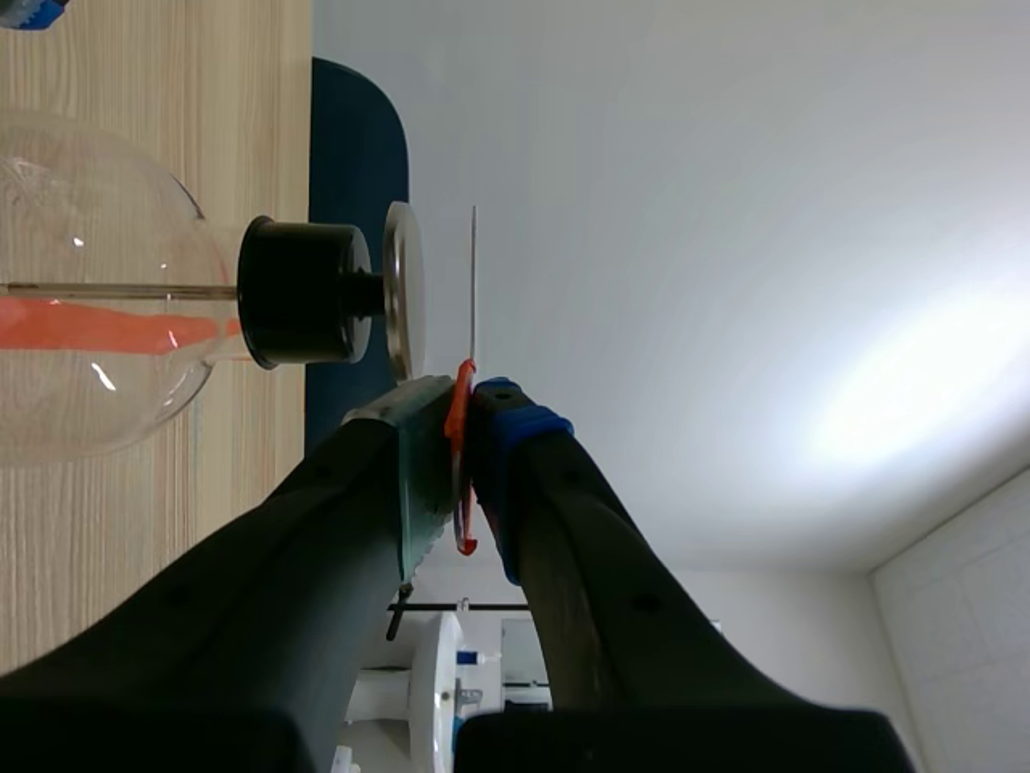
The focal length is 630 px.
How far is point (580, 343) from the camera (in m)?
1.543
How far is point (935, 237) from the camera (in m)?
1.288
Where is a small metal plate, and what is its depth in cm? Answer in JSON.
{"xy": [403, 240], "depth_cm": 15.3}
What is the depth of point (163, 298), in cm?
14.9
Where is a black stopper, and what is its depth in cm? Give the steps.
Location: (309, 293)
Edge pixels: (305, 224), (315, 360)
Size in the image = sqrt((315 - 305)^2 + (360 - 224)^2) = 136 px
Actual size: about 3.5 cm
Distance = focal length * actual size / size in the image = 630 * 3.5 / 136 = 16.2 cm
